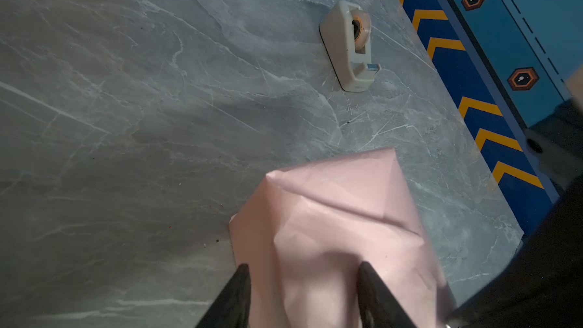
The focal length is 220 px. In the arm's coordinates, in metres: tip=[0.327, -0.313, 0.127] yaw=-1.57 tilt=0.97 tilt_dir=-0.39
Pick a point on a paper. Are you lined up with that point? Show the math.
Paper: pixel (328, 214)
Going straight down, the gripper lands at: (302, 277)
Offset right in the image: about 0.004 m
Offset up in the image: about 0.022 m
Image right, in the arm's axes = (cos(yaw), sin(yaw)) = (cos(-1.57), sin(-1.57)) = (0.001, -1.000)
Image up, in the arm's axes = (-sin(yaw), cos(yaw)) = (1.000, 0.001)
Move = offset right * image right + offset up * image up = 0.004 * (0.001, -1.000) + 0.022 * (1.000, 0.001) = (0.022, -0.004) m
New position = tip + move = (0.327, -0.313) + (0.022, -0.004) = (0.349, -0.317) m
Length of the move = sqrt(0.022^2 + (-0.004)^2) = 0.022 m
Lined up (within 0.02 m)? 0.022 >= 0.02, so no
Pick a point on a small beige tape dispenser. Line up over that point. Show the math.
Small beige tape dispenser: pixel (345, 25)
Going straight down, the gripper lands at: (302, 277)
Offset right in the image: about 0.108 m
Offset up in the image: about 0.282 m
Image right, in the arm's axes = (cos(yaw), sin(yaw)) = (cos(-1.57), sin(-1.57)) = (0.001, -1.000)
Image up, in the arm's axes = (-sin(yaw), cos(yaw)) = (1.000, 0.001)
Move = offset right * image right + offset up * image up = 0.108 * (0.001, -1.000) + 0.282 * (1.000, 0.001) = (0.282, -0.108) m
New position = tip + move = (0.327, -0.313) + (0.282, -0.108) = (0.609, -0.421) m
Length of the move = sqrt(0.282^2 + (-0.108)^2) = 0.302 m
Lined up to begin with (within 0.02 m)? 0.302 >= 0.02, so no
